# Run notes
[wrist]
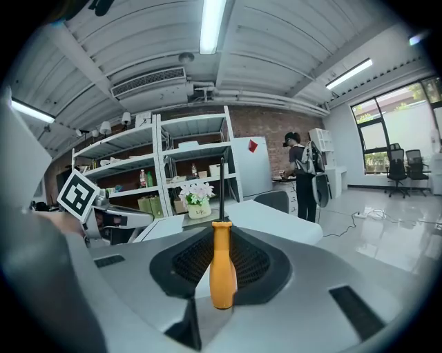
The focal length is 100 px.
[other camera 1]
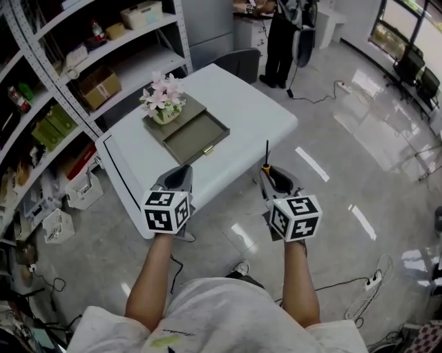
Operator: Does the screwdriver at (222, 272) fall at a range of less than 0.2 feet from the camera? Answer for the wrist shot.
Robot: No
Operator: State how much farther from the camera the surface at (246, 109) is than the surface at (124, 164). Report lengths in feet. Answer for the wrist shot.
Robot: About 3.0 feet
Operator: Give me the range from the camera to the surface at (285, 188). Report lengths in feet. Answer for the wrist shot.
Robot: About 5.3 feet
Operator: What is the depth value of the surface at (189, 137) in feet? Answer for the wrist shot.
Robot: About 6.0 feet
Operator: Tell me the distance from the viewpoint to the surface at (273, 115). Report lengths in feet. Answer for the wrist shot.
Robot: About 7.3 feet
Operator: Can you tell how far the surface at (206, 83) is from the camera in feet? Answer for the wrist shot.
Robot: About 4.9 feet
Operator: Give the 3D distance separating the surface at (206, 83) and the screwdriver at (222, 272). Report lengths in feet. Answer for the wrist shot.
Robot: About 7.5 feet
